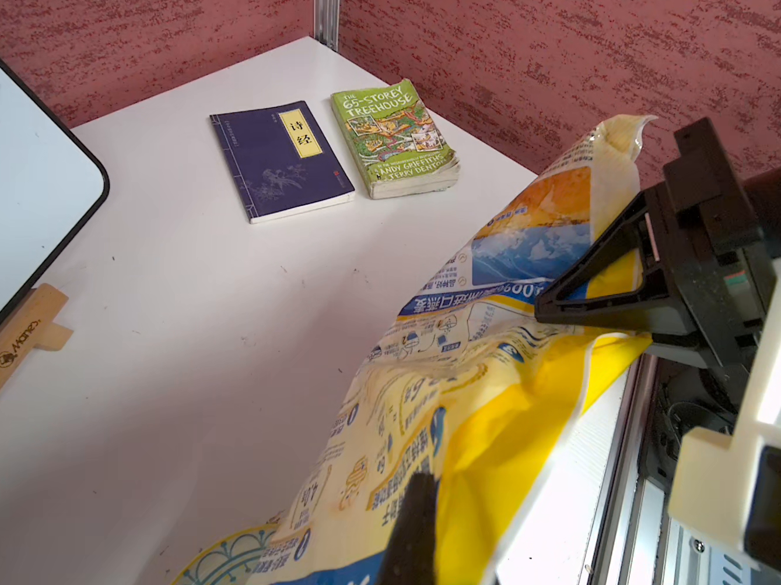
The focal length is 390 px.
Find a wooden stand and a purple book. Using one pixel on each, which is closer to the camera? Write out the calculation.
Wooden stand: at (29, 330), depth ≈ 29.0 cm
Purple book: at (290, 176), depth ≈ 50.1 cm
Depths: 29.0 < 50.1
Answer: wooden stand
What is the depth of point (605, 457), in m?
0.402
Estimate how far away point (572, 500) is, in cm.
37.0
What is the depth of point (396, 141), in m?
0.563
